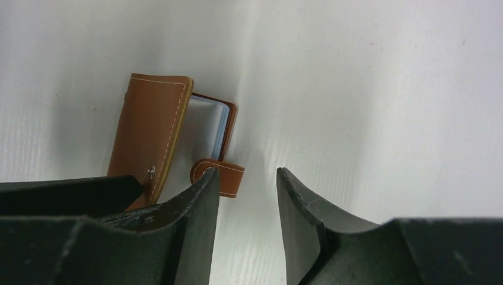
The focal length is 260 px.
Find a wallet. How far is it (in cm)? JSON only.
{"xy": [159, 95], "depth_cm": 13.3}
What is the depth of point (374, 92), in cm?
19.5
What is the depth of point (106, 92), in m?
0.176
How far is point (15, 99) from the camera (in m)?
0.171
